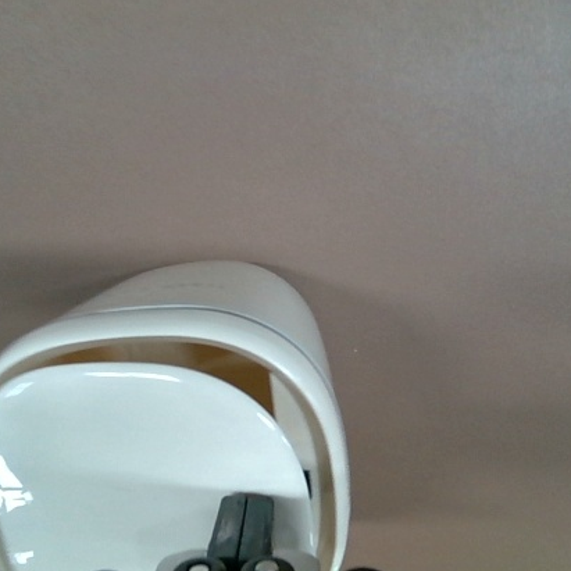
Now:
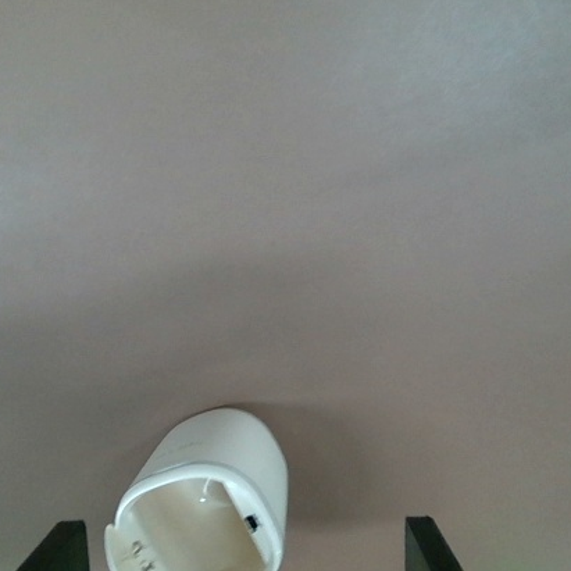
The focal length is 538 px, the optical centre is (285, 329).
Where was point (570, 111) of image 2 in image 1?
out of view
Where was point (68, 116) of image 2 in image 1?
out of view
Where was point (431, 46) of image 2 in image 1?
out of view
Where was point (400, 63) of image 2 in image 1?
out of view
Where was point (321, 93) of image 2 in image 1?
out of view
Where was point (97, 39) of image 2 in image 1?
out of view
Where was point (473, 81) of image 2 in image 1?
out of view
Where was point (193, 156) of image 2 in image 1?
out of view
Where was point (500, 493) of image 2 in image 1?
out of view
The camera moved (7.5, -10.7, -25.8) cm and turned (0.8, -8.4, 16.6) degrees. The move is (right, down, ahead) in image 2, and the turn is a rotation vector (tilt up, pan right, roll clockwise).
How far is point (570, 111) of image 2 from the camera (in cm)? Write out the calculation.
Same point in image 1: out of view, so can't triangulate
Depth by eye ≈ 44.0 cm
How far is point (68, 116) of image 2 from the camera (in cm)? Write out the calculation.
Same point in image 1: out of view, so can't triangulate
Depth by eye ≈ 47.1 cm
